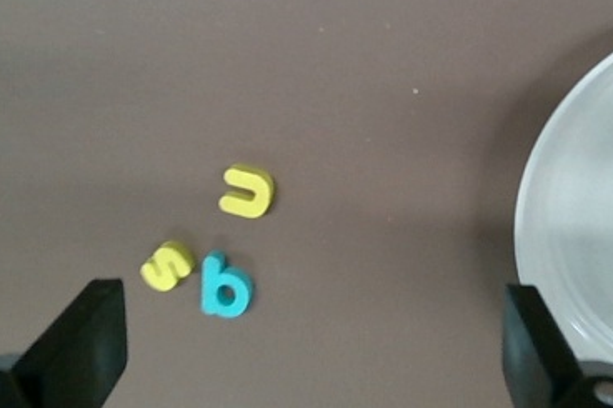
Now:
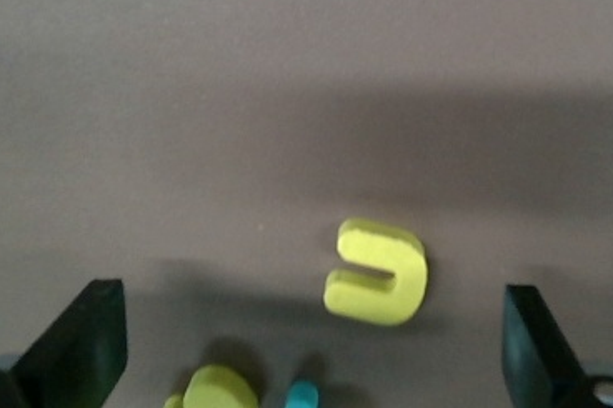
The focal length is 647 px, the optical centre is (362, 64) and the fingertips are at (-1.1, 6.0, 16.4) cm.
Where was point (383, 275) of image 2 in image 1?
[249, 192]
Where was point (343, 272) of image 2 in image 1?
[228, 191]
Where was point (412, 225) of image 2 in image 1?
[263, 166]
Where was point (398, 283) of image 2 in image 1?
[256, 196]
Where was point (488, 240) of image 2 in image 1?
[303, 174]
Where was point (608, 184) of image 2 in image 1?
[364, 146]
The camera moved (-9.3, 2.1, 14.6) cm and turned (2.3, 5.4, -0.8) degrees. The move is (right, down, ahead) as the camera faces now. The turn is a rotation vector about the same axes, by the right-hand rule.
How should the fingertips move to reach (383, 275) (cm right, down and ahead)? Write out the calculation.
Same point in image 1: (249, 192)
Lens distortion: small
Corrected for the turn = (249, 192) rotated by (-2.3, -5.4, 0.8) degrees = (182, 220)
Parallax in x = 182 - 383 = -201 px
Pixels from centre = 182 - 362 = -180 px
Depth = (focal length * move right - pixels from centre * move ahead) / parallax = (647 * (-9.3) - (-180) * 14.6) / (-201) = (-6017.1 - (-2628)) / (-201) = -3389.1 / (-201) = 16.9 cm
Right of the camera = (x - centre x) * depth / focal length = (383 - 362) * 16.9 / 647 = 0.5 cm
Down from the camera = (y - centre y) * depth / focal length = (275 - 64) * 16.9 / 647 = 5.5 cm
From the fingertips = (right, down, depth) - fingertips = (0.5, 5.5, 16.9) - (-1.1, 6.0, 16.4) = (1.6, -0.5, 0.5) cm
Between the fingers? maybe
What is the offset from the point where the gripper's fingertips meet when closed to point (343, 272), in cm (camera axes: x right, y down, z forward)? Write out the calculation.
Same point in image 1: (228, 191)
Lens distortion: small
Corrected for the turn = (228, 191) rotated by (-2.3, -5.4, 0.8) degrees = (159, 219)
Parallax in x = 159 - 343 = -184 px
Pixels from centre = 159 - 362 = -203 px
Depth = (focal length * move right - pixels from centre * move ahead) / parallax = (647 * (-9.3) - (-203) * 14.6) / (-184) = (-6017.1 - (-2963.8)) / (-184) = -3053.3 / (-184) = 16.6 cm
Right of the camera = (x - centre x) * depth / focal length = (343 - 362) * 16.6 / 647 = -0.5 cm
Down from the camera = (y - centre y) * depth / focal length = (272 - 64) * 16.6 / 647 = 5.3 cm
From the fingertips = (right, down, depth) - fingertips = (-0.5, 5.3, 16.6) - (-1.1, 6.0, 16.4) = (0.6, -0.7, 0.2) cm
Between the fingers? yes
